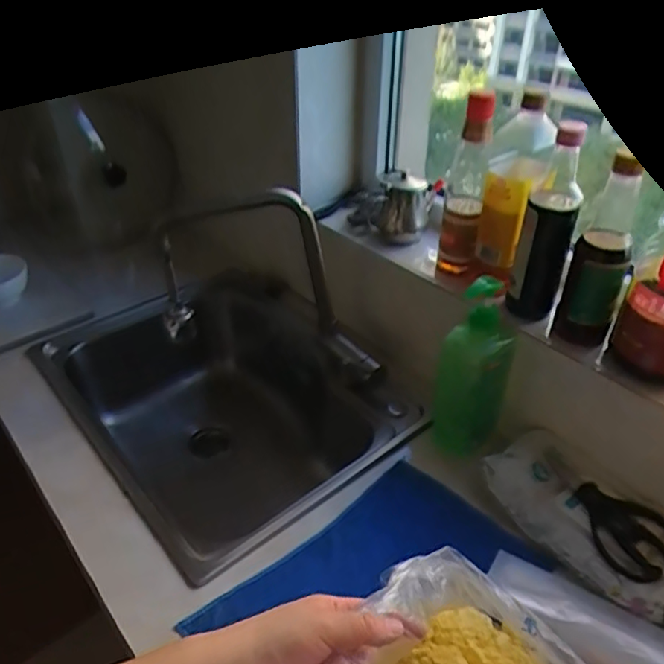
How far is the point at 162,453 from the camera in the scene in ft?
3.685

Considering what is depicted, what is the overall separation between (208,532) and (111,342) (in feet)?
1.258

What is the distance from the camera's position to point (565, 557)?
2.202 feet

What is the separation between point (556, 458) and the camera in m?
0.760

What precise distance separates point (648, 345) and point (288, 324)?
70.3 cm

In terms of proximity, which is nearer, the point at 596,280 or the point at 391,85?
the point at 596,280

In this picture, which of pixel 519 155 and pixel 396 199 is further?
pixel 396 199

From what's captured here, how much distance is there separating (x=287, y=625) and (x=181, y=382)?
874mm

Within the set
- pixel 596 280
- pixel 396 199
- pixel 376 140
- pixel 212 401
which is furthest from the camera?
pixel 212 401

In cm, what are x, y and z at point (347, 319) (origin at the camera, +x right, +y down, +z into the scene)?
(2.8, -2.3, 106.4)

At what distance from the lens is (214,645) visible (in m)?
0.360

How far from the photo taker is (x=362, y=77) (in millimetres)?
994

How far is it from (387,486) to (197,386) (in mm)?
553

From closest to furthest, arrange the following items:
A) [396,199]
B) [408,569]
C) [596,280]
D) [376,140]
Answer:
[408,569] < [596,280] < [396,199] < [376,140]

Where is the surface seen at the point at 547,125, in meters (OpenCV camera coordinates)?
(0.270, -0.259, 0.722)

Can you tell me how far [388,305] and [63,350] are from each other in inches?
23.68

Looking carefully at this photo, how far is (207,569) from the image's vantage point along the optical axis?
0.679 meters

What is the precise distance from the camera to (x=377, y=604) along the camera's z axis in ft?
1.376

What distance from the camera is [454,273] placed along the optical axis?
89.9 cm

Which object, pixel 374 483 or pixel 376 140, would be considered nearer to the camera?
pixel 374 483

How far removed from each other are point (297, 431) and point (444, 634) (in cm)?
61.3

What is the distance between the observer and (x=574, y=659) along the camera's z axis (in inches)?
18.22

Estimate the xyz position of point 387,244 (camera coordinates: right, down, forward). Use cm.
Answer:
(9.4, -14.8, 97.3)
